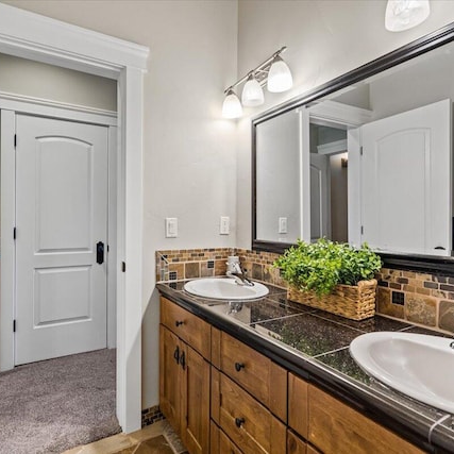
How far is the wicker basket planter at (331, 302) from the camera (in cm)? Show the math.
Opposite edges: (287, 298), (376, 292)
Real span ≈ 34.3 cm
Span in the image = √((376 - 287)² + (298 - 292)²) = 89 px
Focal length ≈ 340 px
Depth = focal length × real span / span in the image = 340 × 34.3 / 89 = 131.0 cm
